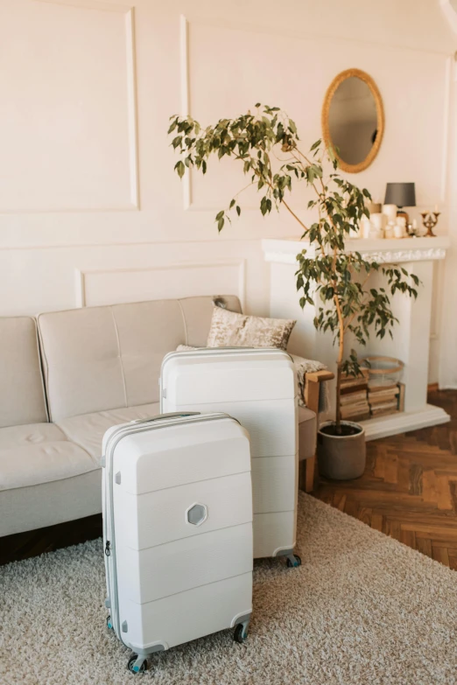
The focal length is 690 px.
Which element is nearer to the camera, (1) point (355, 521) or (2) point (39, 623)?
(2) point (39, 623)

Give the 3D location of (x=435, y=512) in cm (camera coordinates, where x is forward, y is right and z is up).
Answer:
(294, 88, -72)

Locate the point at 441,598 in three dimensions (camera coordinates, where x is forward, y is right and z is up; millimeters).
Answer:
(2262, 700, -842)

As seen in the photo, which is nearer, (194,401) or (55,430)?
(194,401)

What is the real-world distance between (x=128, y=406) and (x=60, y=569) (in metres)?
0.82

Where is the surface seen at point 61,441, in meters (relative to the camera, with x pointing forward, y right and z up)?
(2.63, -0.64, -0.38)

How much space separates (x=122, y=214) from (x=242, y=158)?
2.10 ft

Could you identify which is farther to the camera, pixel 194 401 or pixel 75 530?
pixel 75 530

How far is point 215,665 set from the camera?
1956 mm

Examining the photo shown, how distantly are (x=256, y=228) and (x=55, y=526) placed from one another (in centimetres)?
188

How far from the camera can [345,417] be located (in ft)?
12.7

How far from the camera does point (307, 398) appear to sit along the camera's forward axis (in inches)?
119

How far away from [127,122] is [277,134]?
723 mm

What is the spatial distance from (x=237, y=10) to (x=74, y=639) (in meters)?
3.00

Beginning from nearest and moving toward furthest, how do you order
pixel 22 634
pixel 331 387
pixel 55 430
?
pixel 22 634 < pixel 55 430 < pixel 331 387

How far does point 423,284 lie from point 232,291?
3.70 ft

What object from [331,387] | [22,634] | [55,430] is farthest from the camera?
[331,387]

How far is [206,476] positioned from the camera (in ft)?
6.25

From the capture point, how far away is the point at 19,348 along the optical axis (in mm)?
2881

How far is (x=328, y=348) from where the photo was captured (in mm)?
3604

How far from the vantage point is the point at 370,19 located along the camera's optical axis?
400 cm

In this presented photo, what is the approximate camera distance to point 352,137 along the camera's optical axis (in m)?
4.05

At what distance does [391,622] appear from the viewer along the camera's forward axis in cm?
214
